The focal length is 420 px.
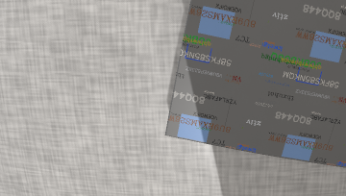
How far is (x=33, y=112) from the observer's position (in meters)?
0.296

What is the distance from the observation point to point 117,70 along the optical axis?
0.908ft

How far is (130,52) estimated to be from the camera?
271 millimetres

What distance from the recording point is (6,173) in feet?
1.046
